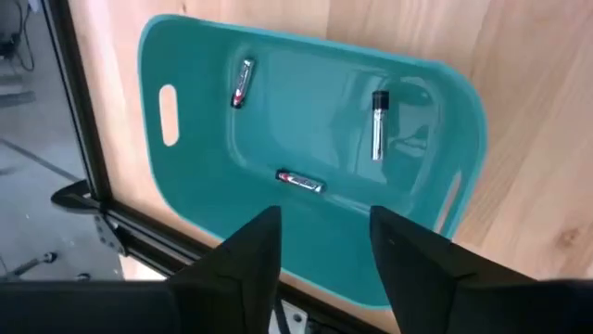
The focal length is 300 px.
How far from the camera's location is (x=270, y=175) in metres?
0.276

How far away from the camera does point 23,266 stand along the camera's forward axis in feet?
10.364

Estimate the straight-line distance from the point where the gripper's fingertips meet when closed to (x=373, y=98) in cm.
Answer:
12.5

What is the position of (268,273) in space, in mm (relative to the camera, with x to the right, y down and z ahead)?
(-9, 31, 89)

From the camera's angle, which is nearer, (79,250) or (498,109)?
(498,109)

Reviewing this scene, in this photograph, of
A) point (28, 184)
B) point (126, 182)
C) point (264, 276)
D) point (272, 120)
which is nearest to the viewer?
point (264, 276)

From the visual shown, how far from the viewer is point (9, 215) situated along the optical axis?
333.5cm

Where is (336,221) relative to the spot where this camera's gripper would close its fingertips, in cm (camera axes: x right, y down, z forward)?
(2.1, 2.3, 13.6)

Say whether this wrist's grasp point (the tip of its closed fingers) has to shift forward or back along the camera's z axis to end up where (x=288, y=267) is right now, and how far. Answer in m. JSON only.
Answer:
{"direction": "forward", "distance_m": 0.096}

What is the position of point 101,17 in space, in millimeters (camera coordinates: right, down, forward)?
(-202, -156, 304)

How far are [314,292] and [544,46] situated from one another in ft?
0.888

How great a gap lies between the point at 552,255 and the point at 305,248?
165mm

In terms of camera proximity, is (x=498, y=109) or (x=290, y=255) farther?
(x=290, y=255)

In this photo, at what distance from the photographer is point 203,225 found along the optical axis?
0.230m

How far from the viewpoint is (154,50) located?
0.189 m

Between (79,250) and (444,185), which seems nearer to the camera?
(444,185)

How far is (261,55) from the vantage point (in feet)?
0.777

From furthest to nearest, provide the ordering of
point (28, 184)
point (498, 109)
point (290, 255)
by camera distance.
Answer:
point (28, 184) > point (290, 255) > point (498, 109)

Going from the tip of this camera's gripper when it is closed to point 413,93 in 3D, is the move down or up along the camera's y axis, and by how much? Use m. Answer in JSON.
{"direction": "up", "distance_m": 0.069}

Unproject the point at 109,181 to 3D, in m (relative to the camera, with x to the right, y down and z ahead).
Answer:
(-0.268, 0.016, 0.422)

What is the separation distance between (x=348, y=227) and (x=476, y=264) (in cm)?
17.7

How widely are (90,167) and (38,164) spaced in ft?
9.362

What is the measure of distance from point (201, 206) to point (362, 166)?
133mm

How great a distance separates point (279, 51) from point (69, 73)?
27.7 centimetres

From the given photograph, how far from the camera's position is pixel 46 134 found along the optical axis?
223.6cm

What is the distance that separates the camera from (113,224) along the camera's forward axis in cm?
42.4

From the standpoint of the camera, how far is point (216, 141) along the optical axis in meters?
0.272
